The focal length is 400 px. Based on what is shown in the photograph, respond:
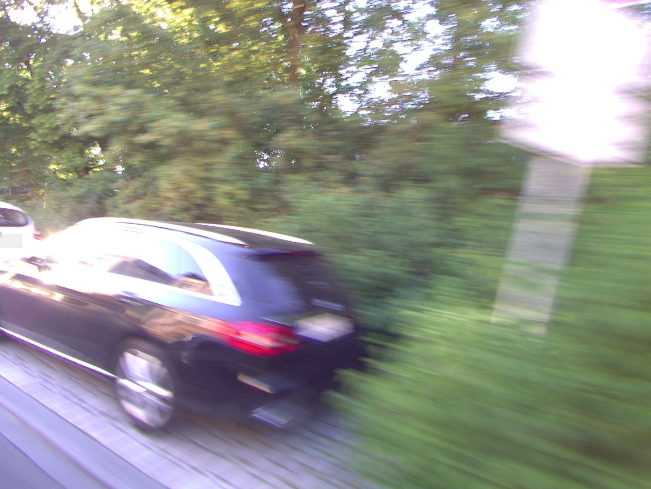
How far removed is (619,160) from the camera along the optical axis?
194 centimetres

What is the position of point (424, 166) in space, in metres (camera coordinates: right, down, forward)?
(1.21, -0.91, 4.89)

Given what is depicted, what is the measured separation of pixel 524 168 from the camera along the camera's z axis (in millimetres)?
4678

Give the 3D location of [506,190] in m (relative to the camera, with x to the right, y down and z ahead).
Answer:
(2.04, -0.59, 4.52)

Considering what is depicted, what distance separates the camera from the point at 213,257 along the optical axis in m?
2.88

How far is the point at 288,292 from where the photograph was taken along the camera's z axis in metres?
2.78

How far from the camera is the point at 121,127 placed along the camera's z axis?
558 cm

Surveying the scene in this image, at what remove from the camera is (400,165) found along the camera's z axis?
579cm

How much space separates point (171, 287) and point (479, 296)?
2315 millimetres

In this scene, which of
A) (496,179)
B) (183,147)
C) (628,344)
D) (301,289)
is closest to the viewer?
(628,344)

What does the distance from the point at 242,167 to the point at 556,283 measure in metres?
5.81

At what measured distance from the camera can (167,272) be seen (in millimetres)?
2863

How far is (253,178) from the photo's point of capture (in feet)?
20.8

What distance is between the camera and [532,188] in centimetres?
406

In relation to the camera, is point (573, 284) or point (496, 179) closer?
point (573, 284)

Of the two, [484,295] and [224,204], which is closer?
[484,295]

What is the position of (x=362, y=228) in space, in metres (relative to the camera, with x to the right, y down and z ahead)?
(0.44, -0.18, 4.75)

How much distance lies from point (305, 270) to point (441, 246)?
5.60 ft

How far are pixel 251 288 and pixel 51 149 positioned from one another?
36.4ft

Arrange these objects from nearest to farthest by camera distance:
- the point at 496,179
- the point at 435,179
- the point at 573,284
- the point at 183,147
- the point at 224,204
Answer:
1. the point at 573,284
2. the point at 496,179
3. the point at 435,179
4. the point at 224,204
5. the point at 183,147

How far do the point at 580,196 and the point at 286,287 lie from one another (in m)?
3.04

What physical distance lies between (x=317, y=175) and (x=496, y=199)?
129 inches

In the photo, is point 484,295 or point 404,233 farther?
point 404,233
